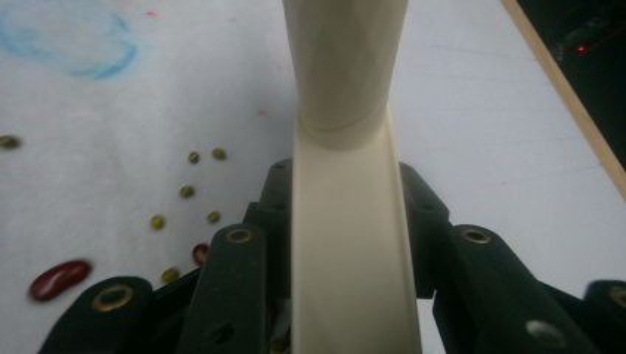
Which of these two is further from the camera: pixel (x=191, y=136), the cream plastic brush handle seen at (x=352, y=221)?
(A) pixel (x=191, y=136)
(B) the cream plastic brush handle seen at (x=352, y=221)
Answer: A
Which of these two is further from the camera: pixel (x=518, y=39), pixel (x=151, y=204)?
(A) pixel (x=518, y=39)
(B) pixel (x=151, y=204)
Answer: A
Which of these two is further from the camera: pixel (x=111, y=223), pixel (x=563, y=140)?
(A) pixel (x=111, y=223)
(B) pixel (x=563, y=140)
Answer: B
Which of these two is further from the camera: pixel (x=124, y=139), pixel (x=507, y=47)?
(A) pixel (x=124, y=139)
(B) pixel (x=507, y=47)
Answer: B
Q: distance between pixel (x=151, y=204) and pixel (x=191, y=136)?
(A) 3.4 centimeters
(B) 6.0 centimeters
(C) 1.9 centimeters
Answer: A
